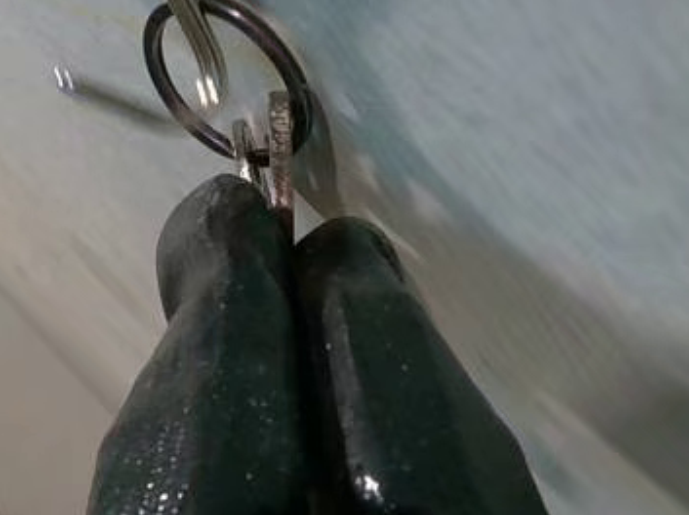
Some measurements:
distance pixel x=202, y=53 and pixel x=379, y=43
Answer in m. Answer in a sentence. distance from pixel x=202, y=53 to pixel x=379, y=43 is roughly 0.033 metres
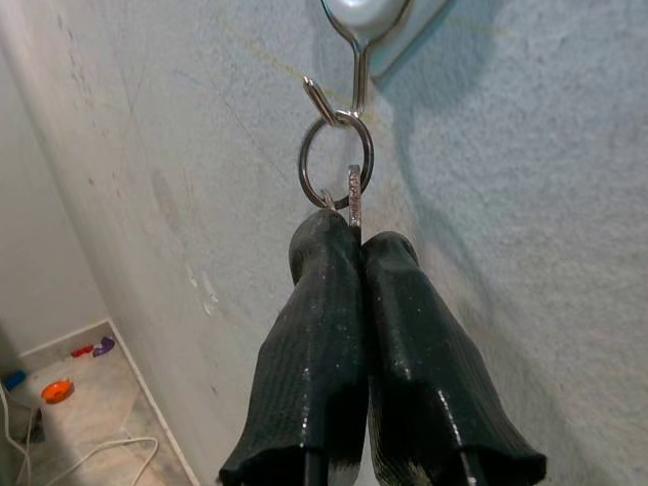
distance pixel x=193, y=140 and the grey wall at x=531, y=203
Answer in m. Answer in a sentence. distance from pixel x=193, y=140 to the grey wall at x=531, y=203 is roughly 0.205 metres
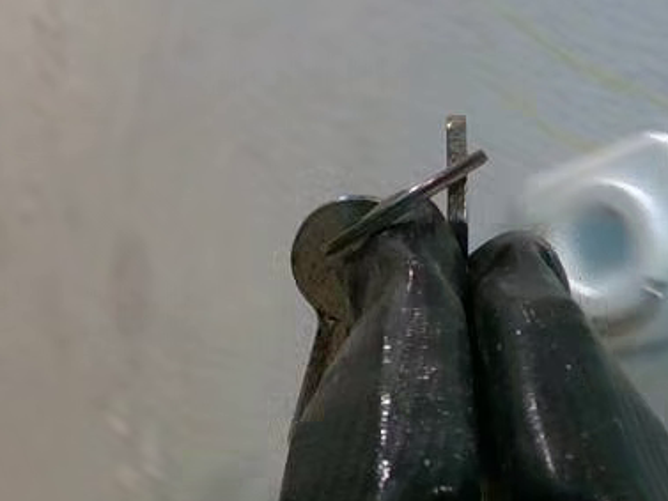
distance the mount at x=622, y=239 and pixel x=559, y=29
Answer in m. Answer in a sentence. distance from the mount at x=622, y=239 to pixel x=559, y=29 is roughly 0.054 metres
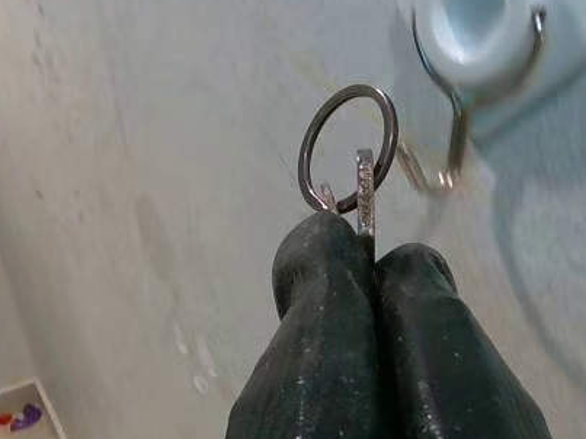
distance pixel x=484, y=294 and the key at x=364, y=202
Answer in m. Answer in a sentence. distance from pixel x=484, y=294 to the key at x=364, y=202 is roughly 0.051 metres
